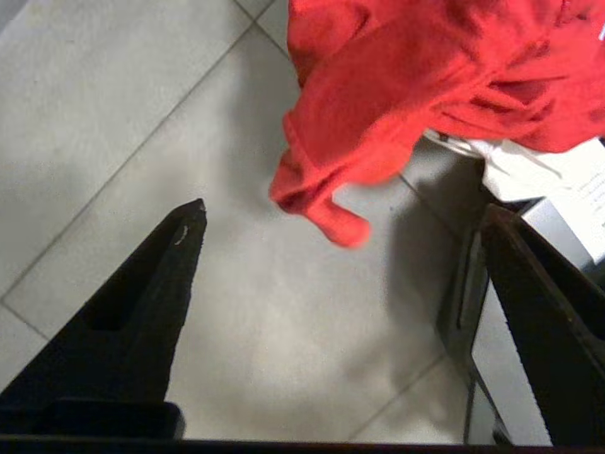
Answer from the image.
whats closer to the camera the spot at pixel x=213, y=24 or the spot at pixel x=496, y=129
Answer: the spot at pixel x=496, y=129
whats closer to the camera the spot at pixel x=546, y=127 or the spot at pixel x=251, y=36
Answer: the spot at pixel x=546, y=127
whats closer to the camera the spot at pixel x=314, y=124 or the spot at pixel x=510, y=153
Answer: the spot at pixel x=314, y=124
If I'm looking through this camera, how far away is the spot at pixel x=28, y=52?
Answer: 60.7 centimetres
